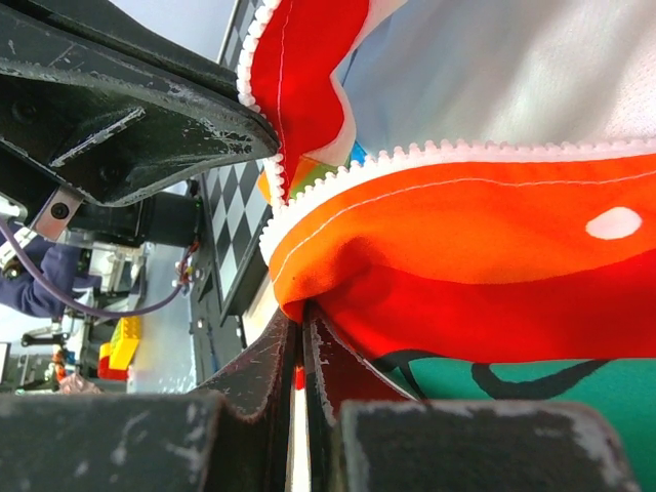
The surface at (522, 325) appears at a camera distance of 13.6 centimetres.
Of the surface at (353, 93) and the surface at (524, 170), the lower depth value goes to the surface at (524, 170).
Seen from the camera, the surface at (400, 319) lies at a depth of 14.0 centimetres.
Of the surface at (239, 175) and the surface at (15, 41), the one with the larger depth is the surface at (239, 175).
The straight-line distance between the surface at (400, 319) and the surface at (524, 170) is 5.6 centimetres.
